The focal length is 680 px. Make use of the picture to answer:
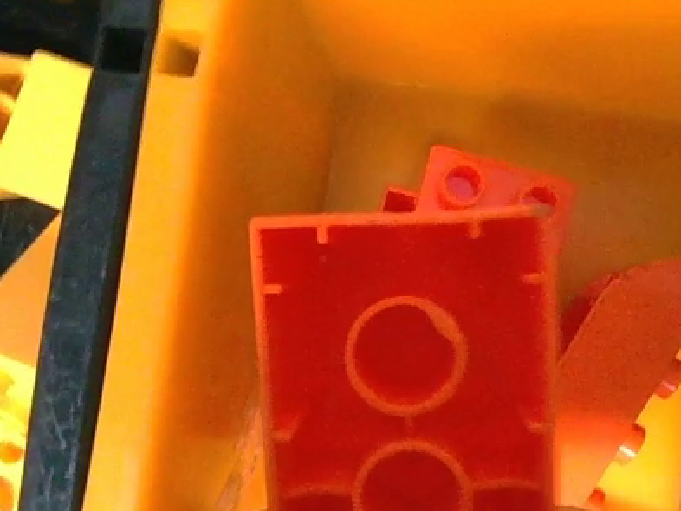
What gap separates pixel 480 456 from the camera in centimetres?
7.6

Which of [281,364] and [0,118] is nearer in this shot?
[281,364]

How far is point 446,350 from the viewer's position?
76mm

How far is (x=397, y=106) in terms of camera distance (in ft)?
0.562

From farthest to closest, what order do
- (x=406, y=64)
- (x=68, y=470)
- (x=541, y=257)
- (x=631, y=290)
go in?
(x=406, y=64), (x=631, y=290), (x=68, y=470), (x=541, y=257)

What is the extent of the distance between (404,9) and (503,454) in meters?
0.086

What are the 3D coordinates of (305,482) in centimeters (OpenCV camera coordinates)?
(-0.4, 2.6, 7.7)

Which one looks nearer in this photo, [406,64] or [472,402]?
[472,402]

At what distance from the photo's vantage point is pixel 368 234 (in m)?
0.076

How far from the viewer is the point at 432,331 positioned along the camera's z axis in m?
0.076

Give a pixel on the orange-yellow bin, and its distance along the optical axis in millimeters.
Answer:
(186, 215), 103 millimeters

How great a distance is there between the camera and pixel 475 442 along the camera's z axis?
0.249 feet

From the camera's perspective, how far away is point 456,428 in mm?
76

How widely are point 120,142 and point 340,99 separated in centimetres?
7.3

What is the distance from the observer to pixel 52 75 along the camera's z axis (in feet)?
0.522

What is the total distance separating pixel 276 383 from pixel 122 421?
0.118ft

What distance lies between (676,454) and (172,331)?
124 millimetres

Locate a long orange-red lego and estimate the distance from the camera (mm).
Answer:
(404, 439), 76 mm

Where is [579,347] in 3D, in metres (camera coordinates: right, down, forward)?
(0.048, 0.018, 0.132)
